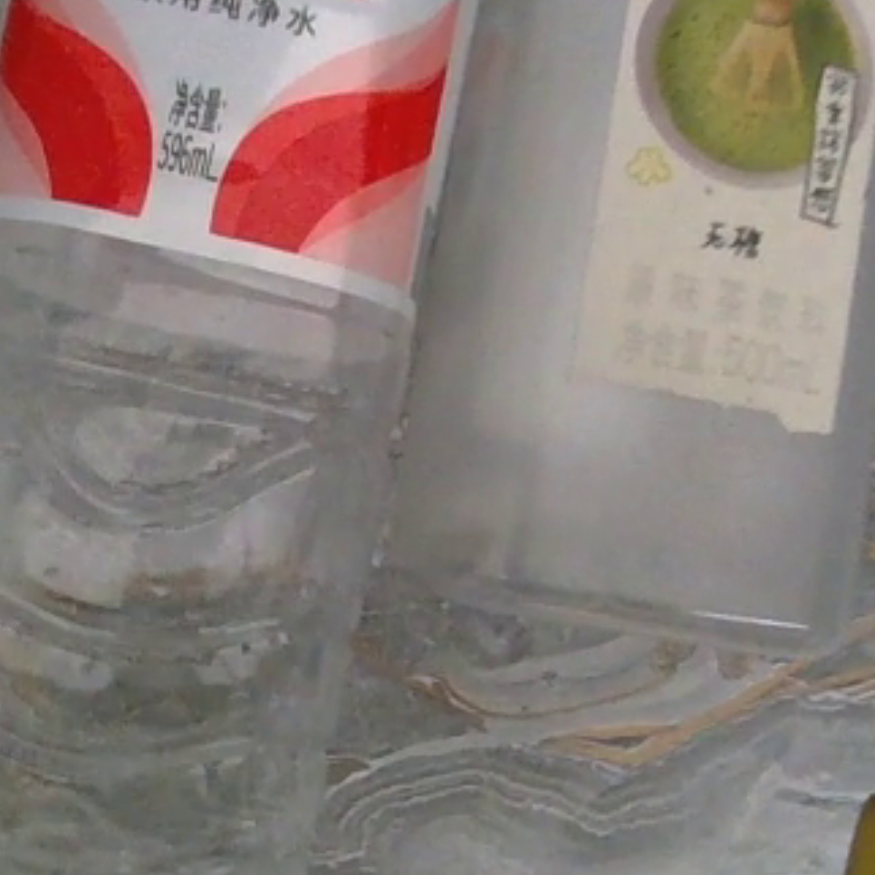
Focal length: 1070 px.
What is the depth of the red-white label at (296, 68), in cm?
12.7
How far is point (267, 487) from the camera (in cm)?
12.8
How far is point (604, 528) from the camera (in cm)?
12.6
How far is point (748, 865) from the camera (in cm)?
18.3
